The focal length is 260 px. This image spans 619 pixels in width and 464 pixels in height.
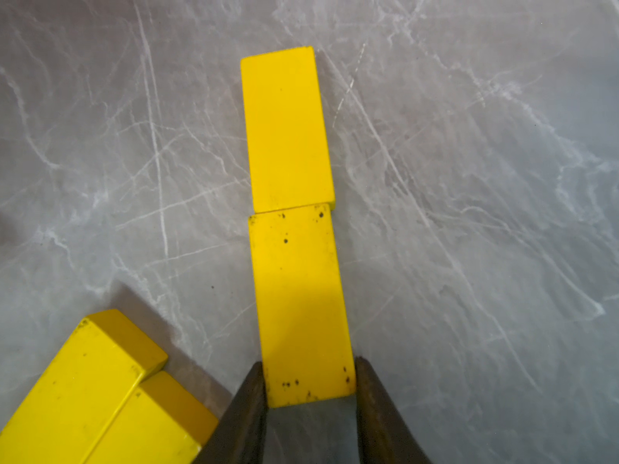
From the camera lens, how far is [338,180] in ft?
0.364

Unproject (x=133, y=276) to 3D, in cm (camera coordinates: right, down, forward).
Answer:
(-7.4, 1.7, 11.1)

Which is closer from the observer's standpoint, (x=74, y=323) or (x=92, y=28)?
(x=74, y=323)

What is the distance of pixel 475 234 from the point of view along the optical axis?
105 millimetres

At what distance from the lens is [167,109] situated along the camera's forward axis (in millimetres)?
121

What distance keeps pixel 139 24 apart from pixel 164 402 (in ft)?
0.533

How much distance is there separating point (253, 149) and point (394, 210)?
0.062 meters

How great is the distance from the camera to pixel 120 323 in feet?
0.336

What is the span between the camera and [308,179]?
0.101 metres

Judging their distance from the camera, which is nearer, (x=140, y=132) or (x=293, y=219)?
(x=293, y=219)

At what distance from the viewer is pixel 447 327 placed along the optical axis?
100mm

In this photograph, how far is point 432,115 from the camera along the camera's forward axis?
113 millimetres

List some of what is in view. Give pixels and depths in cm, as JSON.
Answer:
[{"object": "yellow brick", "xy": [298, 297], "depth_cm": 9.4}]

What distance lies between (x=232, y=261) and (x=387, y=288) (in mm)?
64

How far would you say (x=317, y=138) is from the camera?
0.104 metres

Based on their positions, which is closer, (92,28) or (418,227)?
(418,227)

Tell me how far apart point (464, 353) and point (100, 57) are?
0.675 ft

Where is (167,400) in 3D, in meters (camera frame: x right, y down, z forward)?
(-0.050, 0.055, 0.093)
